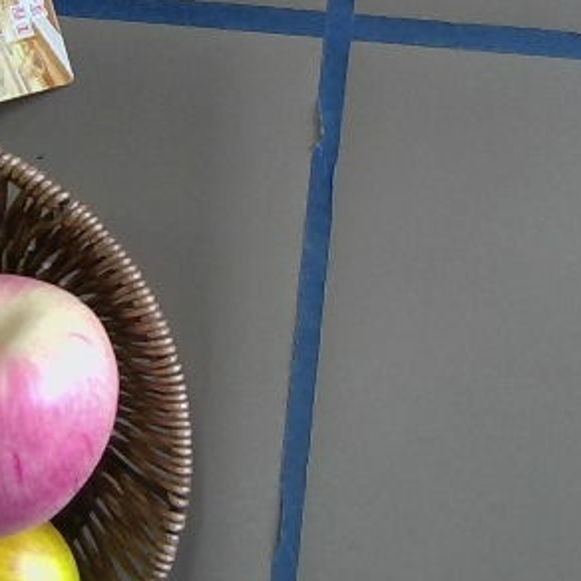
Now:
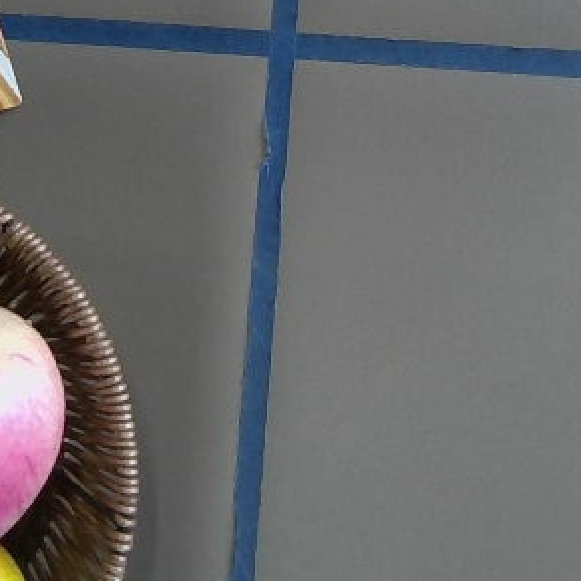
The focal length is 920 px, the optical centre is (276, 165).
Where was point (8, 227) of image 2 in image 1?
[66, 206]
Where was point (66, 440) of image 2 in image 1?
[118, 419]
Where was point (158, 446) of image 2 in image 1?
[205, 427]
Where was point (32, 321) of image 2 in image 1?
[85, 299]
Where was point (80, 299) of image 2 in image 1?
[136, 279]
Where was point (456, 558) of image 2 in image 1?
[502, 543]
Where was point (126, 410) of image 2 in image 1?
[181, 391]
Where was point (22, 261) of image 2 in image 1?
[77, 240]
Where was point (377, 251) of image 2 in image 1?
[429, 236]
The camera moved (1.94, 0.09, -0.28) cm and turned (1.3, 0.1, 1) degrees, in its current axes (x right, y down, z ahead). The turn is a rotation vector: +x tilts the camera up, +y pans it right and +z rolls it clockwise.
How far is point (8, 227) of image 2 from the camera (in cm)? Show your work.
In image 1: (66, 206)
Lens distortion: small
Corrected for the turn = (66, 206) rotated by (-1.3, -0.1, -1) degrees = (65, 231)
Parallax in x = 65 − 8 = 57 px
Pixels from centre = 65 − 276 = -211 px
Depth = (focal length × move right − pixels from centre × move ahead) ÷ parallax = (920 × 1.94 − (-211) × (-0.28)) ÷ 57 = (1784.8 − 59.08) ÷ 57 = 1725.72 ÷ 57 = 30.3 cm
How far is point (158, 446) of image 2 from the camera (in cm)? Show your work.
In image 1: (205, 427)
Lens distortion: small
Corrected for the turn = (205, 427) rotated by (-1.3, -0.1, -1) degrees = (208, 451)
Parallax in x = 208 − 158 = 50 px
Pixels from centre = 208 − 276 = -68 px
Depth = (focal length × move right − pixels from centre × move ahead) ÷ parallax = (920 × 1.94 − (-68) × (-0.28)) ÷ 50 = (1784.8 − 19.04) ÷ 50 = 1765.76 ÷ 50 = 35.3 cm
